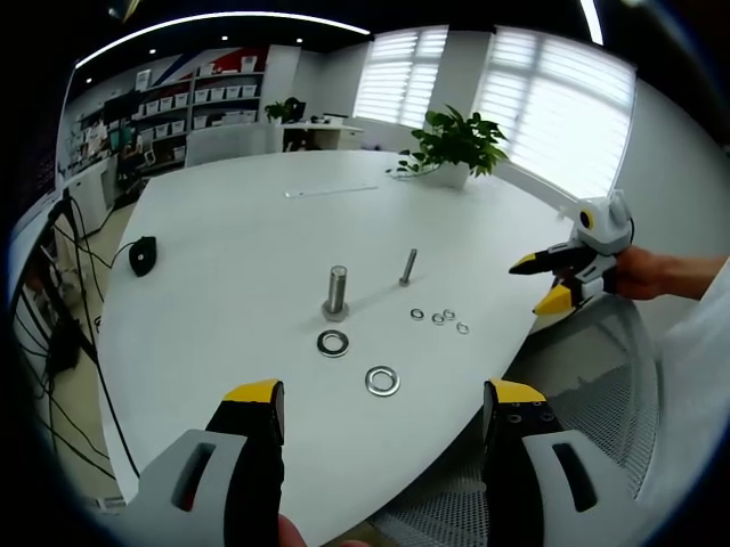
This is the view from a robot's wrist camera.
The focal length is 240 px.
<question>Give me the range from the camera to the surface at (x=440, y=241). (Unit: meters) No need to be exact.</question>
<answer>0.52</answer>
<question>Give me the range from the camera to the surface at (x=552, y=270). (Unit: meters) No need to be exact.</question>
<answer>0.28</answer>
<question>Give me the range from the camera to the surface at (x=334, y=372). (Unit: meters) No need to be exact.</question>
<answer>0.24</answer>
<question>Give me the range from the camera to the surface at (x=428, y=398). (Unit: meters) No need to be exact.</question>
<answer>0.23</answer>
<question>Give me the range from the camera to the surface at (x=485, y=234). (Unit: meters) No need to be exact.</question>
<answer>0.62</answer>
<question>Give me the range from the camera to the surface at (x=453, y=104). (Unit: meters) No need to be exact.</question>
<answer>2.23</answer>
